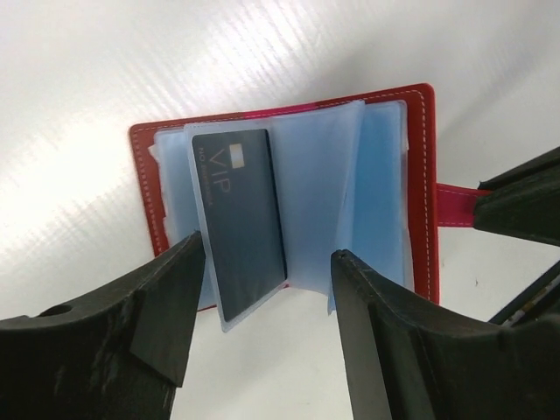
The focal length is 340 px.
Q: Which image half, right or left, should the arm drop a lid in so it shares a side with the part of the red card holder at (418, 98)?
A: Right
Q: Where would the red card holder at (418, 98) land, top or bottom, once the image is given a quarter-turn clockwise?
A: Bottom
